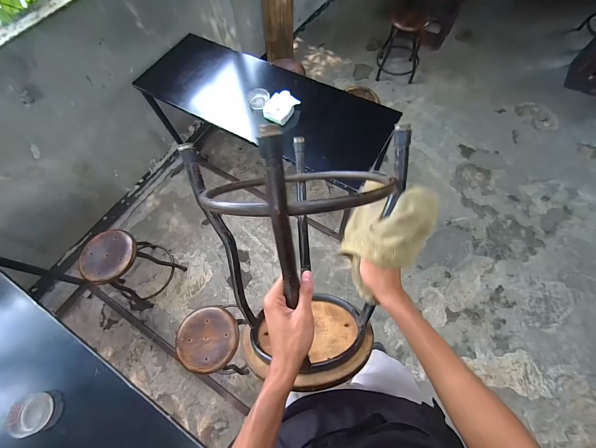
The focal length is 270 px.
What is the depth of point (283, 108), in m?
1.089
